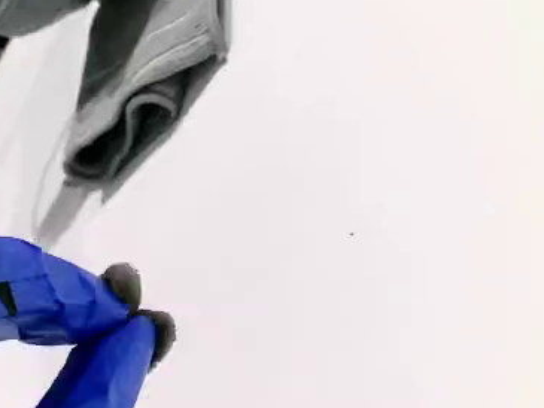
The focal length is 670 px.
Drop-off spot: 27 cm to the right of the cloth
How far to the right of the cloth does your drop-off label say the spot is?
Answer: 27 cm
i need the depth for the surface at [236, 262]
Use millimetres. Roughly is fine.
Answer: 226 mm.
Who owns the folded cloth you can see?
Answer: Can't tell from the photo
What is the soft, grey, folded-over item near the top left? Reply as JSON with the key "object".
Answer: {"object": "folded cloth"}
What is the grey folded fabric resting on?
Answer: A white surface
